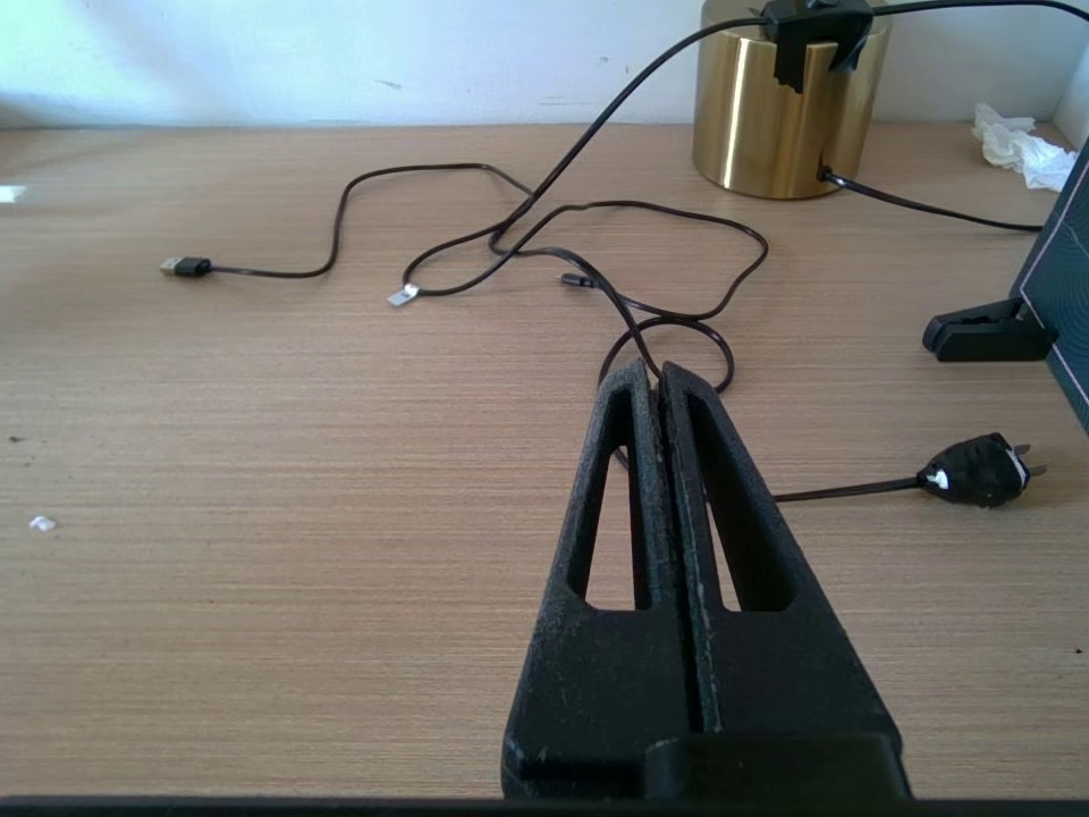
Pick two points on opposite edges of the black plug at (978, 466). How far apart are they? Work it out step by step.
Actual span ≈ 3.2 cm
Edge pixels: (969, 440), (993, 506)
Span in the image = √((993 − 969)² + (506 − 440)²) = 70 px
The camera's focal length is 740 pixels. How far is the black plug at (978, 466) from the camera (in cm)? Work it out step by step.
Depth = focal length × actual span / span in the image = 740 × 3.2 / 70 = 33.8 cm
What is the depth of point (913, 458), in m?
0.357
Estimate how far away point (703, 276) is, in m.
0.451
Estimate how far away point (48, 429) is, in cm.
37.0
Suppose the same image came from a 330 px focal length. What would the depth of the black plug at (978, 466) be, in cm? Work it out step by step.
Depth = focal length × actual span / span in the image = 330 × 3.2 / 70 = 15.1 cm
